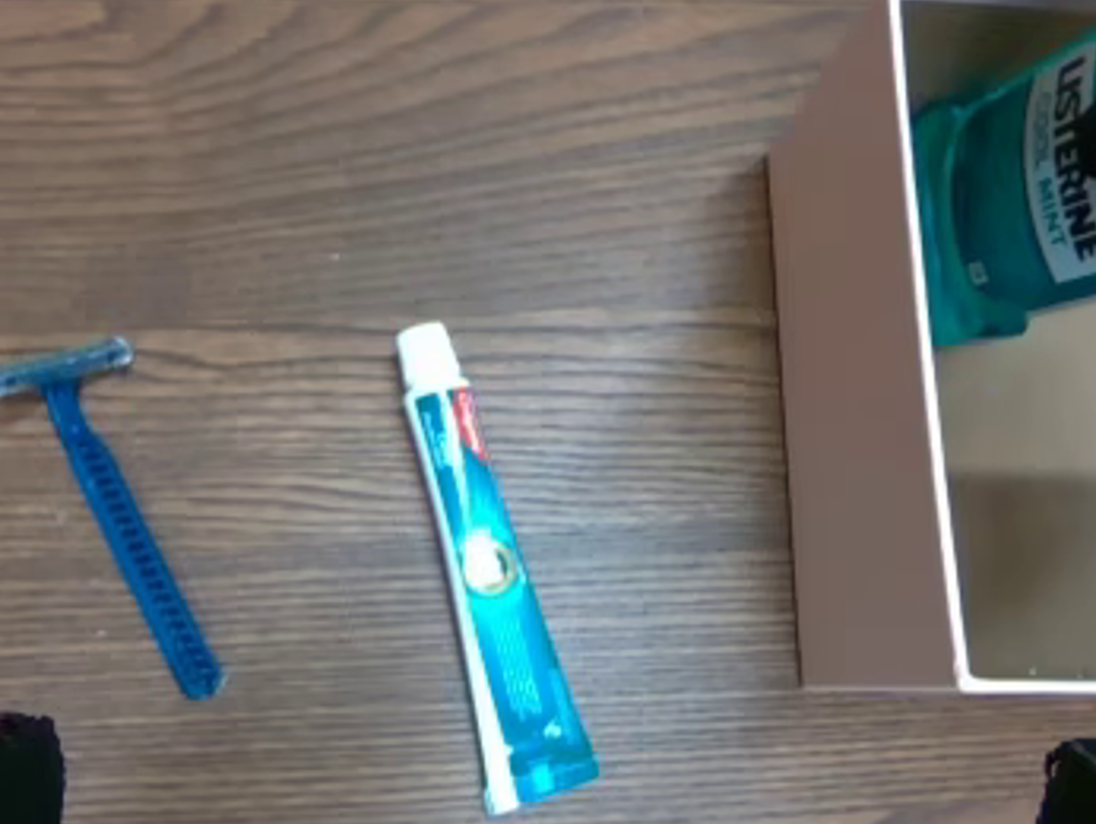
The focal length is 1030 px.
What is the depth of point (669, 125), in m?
0.364
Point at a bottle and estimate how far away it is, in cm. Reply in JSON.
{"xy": [1043, 236], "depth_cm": 26.4}
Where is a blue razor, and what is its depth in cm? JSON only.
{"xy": [58, 372], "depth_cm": 30.5}
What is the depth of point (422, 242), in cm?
34.2
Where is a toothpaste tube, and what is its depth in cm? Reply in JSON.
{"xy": [536, 755], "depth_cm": 29.6}
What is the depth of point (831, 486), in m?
0.294
